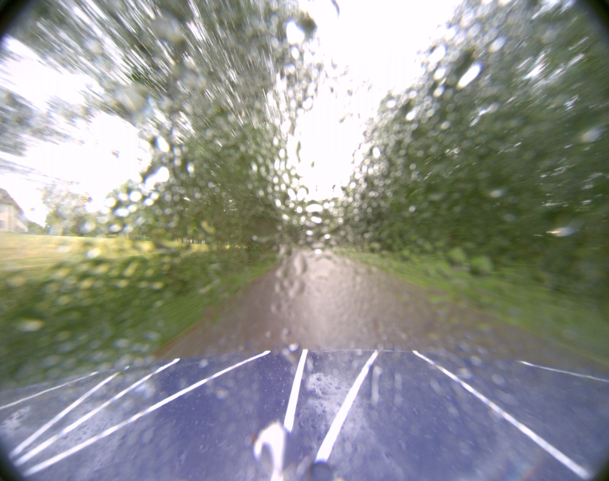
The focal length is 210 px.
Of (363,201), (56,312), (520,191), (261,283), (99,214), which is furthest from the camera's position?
(99,214)

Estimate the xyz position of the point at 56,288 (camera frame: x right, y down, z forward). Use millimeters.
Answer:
(-5883, 1080, 5036)

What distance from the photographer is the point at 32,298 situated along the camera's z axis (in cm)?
472

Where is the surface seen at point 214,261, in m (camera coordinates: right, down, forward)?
(-5.12, 1.08, 12.06)

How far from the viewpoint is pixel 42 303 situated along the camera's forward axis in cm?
455

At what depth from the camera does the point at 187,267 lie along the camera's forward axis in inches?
385

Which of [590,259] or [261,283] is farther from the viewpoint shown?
[590,259]

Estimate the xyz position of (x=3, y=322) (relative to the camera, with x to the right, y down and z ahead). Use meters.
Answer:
(-5.28, 1.39, 3.74)

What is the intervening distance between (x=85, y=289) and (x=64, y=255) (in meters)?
11.8

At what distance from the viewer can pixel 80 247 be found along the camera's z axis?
57.7ft

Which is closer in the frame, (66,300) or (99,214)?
(66,300)

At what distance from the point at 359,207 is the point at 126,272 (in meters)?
25.8

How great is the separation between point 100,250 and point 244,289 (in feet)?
54.8

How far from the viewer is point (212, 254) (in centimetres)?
1494

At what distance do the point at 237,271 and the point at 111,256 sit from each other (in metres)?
8.19

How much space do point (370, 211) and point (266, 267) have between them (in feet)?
53.8

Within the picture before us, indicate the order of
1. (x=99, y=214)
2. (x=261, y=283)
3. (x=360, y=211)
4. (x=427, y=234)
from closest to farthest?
1. (x=261, y=283)
2. (x=427, y=234)
3. (x=360, y=211)
4. (x=99, y=214)

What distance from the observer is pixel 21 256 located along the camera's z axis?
1163cm

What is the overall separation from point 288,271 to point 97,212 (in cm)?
8423

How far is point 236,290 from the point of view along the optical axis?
24.7 feet

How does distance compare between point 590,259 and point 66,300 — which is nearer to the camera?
point 66,300

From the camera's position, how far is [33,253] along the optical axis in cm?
1289

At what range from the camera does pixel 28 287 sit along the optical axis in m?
4.93
